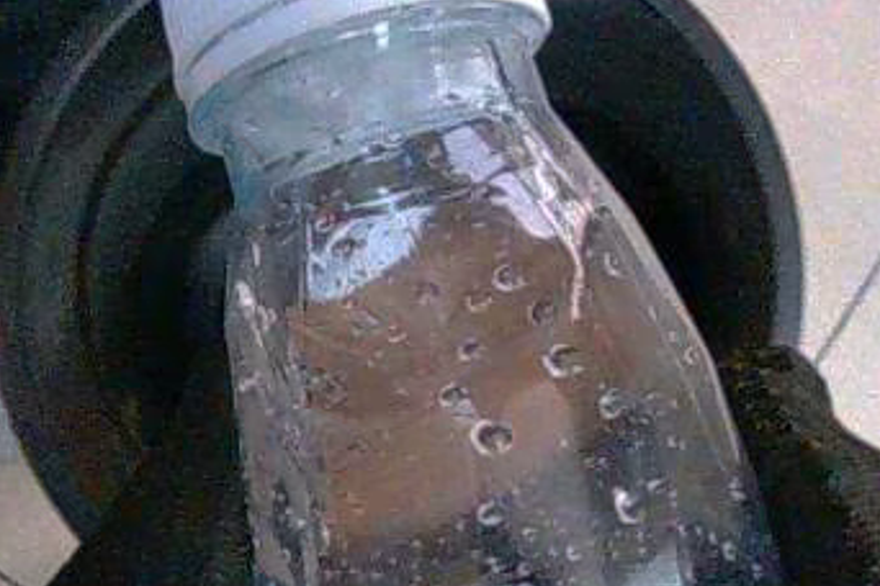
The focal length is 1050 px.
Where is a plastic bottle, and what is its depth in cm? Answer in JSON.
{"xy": [482, 484], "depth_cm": 7.1}
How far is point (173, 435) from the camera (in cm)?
8.0
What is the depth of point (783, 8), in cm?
62.7
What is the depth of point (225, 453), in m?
0.077
